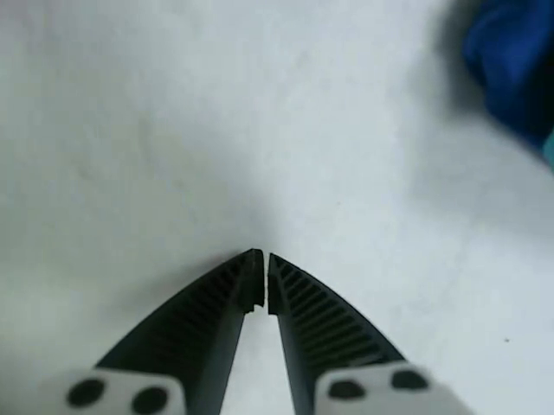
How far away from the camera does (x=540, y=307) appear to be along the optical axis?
5.48 inches

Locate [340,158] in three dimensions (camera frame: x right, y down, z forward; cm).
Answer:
(1.8, -1.6, 12.4)

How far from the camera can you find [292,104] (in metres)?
0.121

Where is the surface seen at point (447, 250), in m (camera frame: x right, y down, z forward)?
(0.055, 0.014, 0.132)

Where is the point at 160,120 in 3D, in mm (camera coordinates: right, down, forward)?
(-37, -26, 116)

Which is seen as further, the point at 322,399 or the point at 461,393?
the point at 461,393

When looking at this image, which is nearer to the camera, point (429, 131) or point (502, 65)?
point (502, 65)

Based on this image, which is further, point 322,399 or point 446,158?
point 446,158

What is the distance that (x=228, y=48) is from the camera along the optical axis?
0.382 feet

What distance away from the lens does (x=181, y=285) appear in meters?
0.123

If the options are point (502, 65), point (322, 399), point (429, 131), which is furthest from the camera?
point (429, 131)

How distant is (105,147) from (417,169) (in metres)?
0.097

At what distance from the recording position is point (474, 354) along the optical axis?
13.8 cm

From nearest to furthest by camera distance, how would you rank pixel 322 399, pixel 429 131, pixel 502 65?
pixel 322 399 < pixel 502 65 < pixel 429 131

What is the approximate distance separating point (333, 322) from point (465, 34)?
0.099 meters

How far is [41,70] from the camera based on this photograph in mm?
111

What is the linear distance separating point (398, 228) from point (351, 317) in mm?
44

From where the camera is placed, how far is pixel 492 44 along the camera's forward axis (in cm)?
10.5

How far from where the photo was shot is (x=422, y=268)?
0.132 meters

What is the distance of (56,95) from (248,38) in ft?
0.190

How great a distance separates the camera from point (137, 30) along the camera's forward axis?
4.45 inches

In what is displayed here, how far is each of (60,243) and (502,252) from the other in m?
0.143
